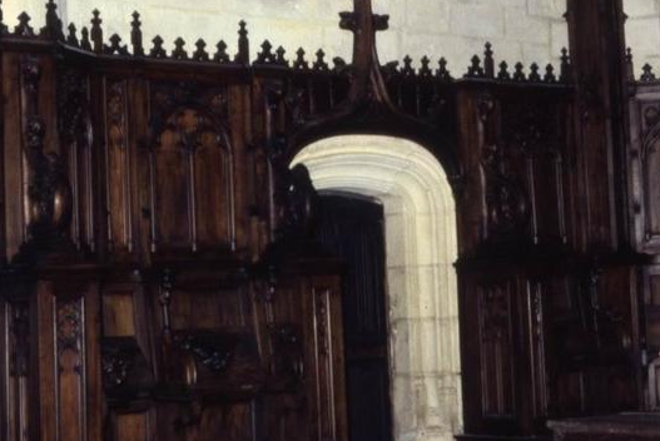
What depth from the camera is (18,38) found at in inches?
338

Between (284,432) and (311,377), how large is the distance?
42 cm

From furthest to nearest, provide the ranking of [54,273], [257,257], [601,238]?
1. [601,238]
2. [257,257]
3. [54,273]

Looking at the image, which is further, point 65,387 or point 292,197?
point 292,197

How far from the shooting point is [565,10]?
39.0 ft

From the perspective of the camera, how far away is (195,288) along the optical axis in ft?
30.6

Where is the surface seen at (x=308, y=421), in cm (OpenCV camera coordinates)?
(-13, 119, 897)

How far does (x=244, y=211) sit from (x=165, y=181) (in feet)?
1.82

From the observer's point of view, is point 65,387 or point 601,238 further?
point 601,238

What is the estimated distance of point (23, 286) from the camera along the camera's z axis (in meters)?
8.23

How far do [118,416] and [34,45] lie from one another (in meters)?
2.19

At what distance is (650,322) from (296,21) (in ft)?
11.5

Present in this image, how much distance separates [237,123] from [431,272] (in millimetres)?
2090

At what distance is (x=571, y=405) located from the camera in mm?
10496

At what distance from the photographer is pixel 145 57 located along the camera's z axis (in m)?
9.22

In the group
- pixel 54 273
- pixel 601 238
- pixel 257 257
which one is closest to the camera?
pixel 54 273

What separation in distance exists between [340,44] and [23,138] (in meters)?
2.71

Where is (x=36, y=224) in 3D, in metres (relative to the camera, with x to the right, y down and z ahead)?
(-1.61, 0.02, 8.34)

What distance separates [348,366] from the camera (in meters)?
10.8

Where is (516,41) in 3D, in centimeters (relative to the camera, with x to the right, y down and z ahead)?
(142, -136, 1156)

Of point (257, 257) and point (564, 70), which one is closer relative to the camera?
point (257, 257)

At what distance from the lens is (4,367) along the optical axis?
27.9 ft

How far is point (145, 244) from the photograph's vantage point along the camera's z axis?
30.1 ft
